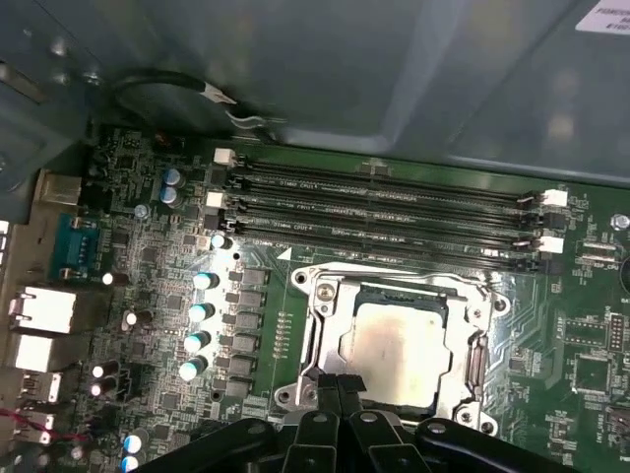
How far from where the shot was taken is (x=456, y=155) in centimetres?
18.1

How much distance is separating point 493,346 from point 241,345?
0.388 feet

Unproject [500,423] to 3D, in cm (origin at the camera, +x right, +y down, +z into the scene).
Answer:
(8.7, 8.4, 18.0)

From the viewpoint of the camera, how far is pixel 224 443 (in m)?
0.096

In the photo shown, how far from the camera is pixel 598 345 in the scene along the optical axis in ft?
0.595

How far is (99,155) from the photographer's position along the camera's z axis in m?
0.195

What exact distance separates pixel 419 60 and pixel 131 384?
182mm

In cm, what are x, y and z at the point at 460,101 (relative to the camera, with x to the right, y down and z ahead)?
(4.9, -4.7, 13.0)

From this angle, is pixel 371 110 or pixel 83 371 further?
pixel 83 371

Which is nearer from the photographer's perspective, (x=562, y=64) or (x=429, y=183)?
(x=562, y=64)

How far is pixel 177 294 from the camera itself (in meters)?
0.190

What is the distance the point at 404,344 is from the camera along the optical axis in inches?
6.95

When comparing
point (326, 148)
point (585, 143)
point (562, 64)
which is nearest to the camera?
point (562, 64)

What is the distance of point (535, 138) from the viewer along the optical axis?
0.152 metres

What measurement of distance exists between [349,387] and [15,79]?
0.149 meters

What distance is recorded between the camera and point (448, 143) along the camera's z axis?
16.9 centimetres

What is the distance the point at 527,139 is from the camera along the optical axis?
0.154 meters

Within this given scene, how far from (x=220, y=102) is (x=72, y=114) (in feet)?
0.179

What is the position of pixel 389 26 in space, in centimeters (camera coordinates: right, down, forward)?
(2.0, -5.6, 10.0)

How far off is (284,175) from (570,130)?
0.389 feet

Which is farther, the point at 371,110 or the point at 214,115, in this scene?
the point at 214,115

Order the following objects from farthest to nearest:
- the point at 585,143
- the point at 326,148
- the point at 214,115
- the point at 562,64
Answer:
the point at 326,148
the point at 214,115
the point at 585,143
the point at 562,64

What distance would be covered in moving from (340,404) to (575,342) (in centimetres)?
12.7
